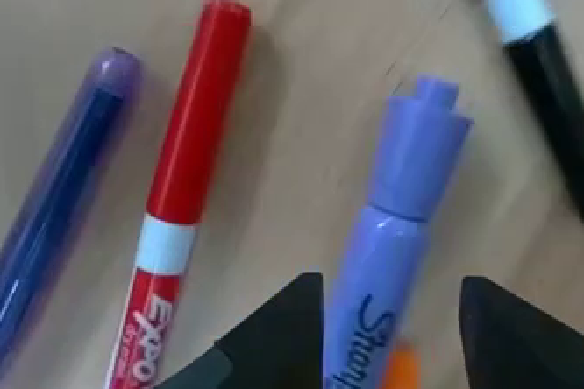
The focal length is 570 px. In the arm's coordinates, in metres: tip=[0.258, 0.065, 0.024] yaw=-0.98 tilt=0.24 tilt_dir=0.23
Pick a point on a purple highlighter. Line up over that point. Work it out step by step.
Purple highlighter: pixel (398, 202)
Where the gripper would land: (394, 289)
Offset right in the image ≈ 0.001 m
Offset up in the image ≈ 0.020 m
Image right, in the arm's axes = (cos(yaw), sin(yaw)) = (cos(-0.98), sin(-0.98)) = (0.557, -0.830)
Image up, in the arm's axes = (-sin(yaw), cos(yaw)) = (0.830, 0.557)
Move = offset right × image right + offset up × image up = 0.001 × (0.557, -0.830) + 0.020 × (0.830, 0.557) = (0.017, 0.010) m
Target = tip + move = (0.258, 0.065) + (0.017, 0.010) = (0.275, 0.075) m
Length of the move = √(0.017² + 0.010²) = 0.01972 m
Already lined up (within 0.02 m)? 0.01972 < 0.02, so yes
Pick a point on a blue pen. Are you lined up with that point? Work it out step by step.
Blue pen: pixel (41, 265)
Where the gripper would land: (394, 289)
Offset right in the image ≈ -0.076 m
Offset up in the image ≈ 0.005 m
Image right, in the arm's axes = (cos(yaw), sin(yaw)) = (cos(-0.98), sin(-0.98)) = (0.557, -0.830)
Image up, in the arm's axes = (-sin(yaw), cos(yaw)) = (0.830, 0.557)
Move = offset right × image right + offset up × image up = -0.076 × (0.557, -0.830) + 0.005 × (0.830, 0.557) = (-0.038, 0.066) m
Target = tip + move = (0.258, 0.065) + (-0.038, 0.066) = (0.220, 0.131) m
Length of the move = √((-0.038)² + 0.066²) = 0.076 m
Lined up (within 0.02 m)? 0.076 ≥ 0.02, so no
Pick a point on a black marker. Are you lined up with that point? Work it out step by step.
Black marker: pixel (541, 62)
Where the gripper would land: (394, 289)
Offset right in the image ≈ 0.031 m
Offset up in the image ≈ 0.048 m
Image right, in the arm's axes = (cos(yaw), sin(yaw)) = (cos(-0.98), sin(-0.98)) = (0.557, -0.830)
Image up, in the arm's axes = (-sin(yaw), cos(yaw)) = (0.830, 0.557)
Move = offset right × image right + offset up × image up = 0.031 × (0.557, -0.830) + 0.048 × (0.830, 0.557) = (0.057, 0.001) m
Target = tip + move = (0.258, 0.065) + (0.057, 0.001) = (0.315, 0.066) m
Length of the move = √(0.057² + 0.001²) = 0.057 m
Lined up (within 0.02 m)? 0.057 ≥ 0.02, so no
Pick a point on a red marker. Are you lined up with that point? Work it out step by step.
Red marker: pixel (188, 149)
Where the gripper would land: (394, 289)
Offset right in the image ≈ -0.042 m
Offset up in the image ≈ 0.031 m
Image right, in the arm's axes = (cos(yaw), sin(yaw)) = (cos(-0.98), sin(-0.98)) = (0.557, -0.830)
Image up, in the arm's axes = (-sin(yaw), cos(yaw)) = (0.830, 0.557)
Move = offset right × image right + offset up × image up = -0.042 × (0.557, -0.830) + 0.031 × (0.830, 0.557) = (0.002, 0.052) m
Target = tip + move = (0.258, 0.065) + (0.002, 0.052) = (0.260, 0.117) m
Length of the move = √(0.002² + 0.052²) = 0.052 m
Lined up (within 0.02 m)? 0.052 ≥ 0.02, so no
